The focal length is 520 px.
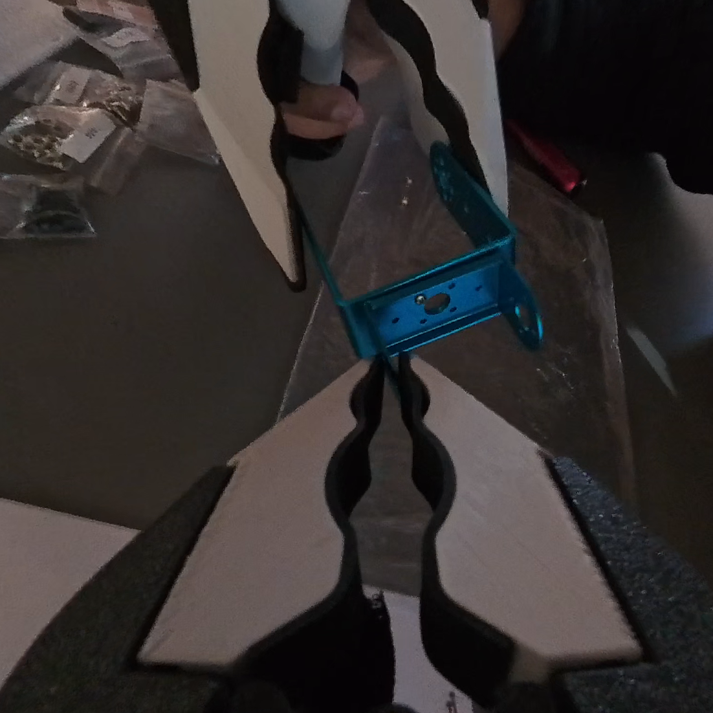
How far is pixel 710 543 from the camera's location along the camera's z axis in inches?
9.20

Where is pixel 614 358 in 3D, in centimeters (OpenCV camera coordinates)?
(15.4, 0.3, 29.5)

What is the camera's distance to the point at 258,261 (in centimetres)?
26.9

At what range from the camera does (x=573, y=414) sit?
10.27 inches

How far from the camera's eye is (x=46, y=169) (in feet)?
0.879

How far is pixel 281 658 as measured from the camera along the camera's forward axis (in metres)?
0.062

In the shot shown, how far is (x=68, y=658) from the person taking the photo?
63 mm

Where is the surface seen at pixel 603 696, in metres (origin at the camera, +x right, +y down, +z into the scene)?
(0.029, 0.039, 0.053)

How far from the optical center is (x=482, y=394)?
253 millimetres

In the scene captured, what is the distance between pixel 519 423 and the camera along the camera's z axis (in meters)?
0.249

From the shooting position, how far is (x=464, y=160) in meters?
0.173
